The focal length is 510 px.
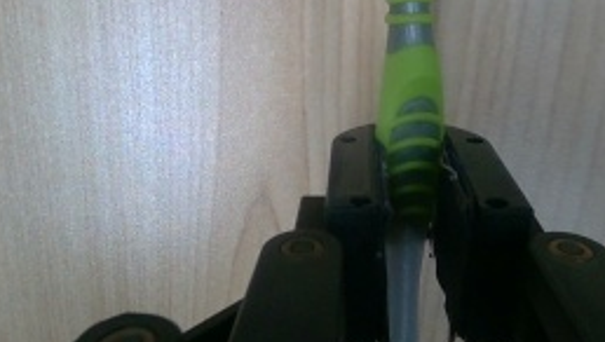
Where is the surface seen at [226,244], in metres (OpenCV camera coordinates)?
(-0.020, 0.019, 0.140)

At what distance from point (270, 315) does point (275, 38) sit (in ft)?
0.258

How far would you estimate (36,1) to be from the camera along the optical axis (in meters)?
0.123

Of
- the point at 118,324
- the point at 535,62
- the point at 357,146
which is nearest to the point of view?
the point at 118,324

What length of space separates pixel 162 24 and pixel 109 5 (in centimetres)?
1.3

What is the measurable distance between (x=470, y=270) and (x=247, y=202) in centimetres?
7.2

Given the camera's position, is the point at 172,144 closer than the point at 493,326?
No

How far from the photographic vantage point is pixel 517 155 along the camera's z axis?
12.9 cm

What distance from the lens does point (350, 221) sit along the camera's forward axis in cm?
7.6

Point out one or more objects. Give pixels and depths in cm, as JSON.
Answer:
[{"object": "table", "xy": [92, 101], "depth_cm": 13.0}, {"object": "green-grey pen", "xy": [411, 101], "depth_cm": 9.0}]

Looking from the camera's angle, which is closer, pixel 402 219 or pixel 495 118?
pixel 402 219

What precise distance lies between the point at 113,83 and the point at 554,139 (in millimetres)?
113

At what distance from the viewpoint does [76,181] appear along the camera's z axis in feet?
0.446

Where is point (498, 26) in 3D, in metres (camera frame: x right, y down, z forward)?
(0.048, -0.036, 0.120)

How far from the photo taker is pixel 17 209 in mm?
139

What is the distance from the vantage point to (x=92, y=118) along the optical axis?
0.131 m

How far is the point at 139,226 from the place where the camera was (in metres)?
0.139

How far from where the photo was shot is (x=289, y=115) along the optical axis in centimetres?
12.9
